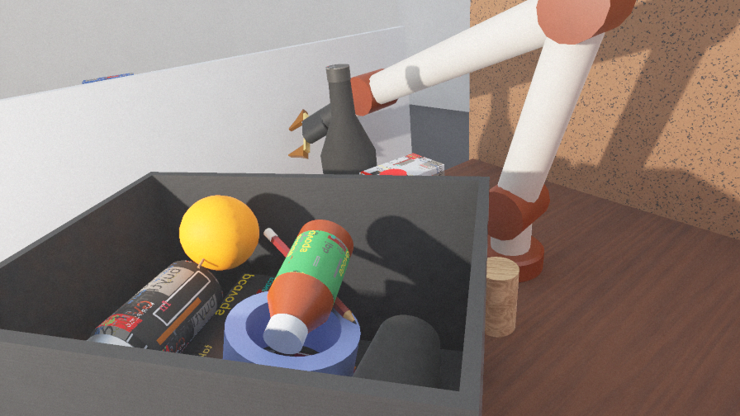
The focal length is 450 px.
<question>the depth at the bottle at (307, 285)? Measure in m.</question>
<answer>~0.340 metres</answer>
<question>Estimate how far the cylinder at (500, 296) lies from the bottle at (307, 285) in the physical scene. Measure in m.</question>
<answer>~0.264 metres</answer>
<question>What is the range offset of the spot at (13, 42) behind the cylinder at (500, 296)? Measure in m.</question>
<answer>~1.742 metres</answer>
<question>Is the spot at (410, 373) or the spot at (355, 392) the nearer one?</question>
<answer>The spot at (355, 392)</answer>
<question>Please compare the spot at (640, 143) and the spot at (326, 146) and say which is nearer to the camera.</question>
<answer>The spot at (326, 146)</answer>
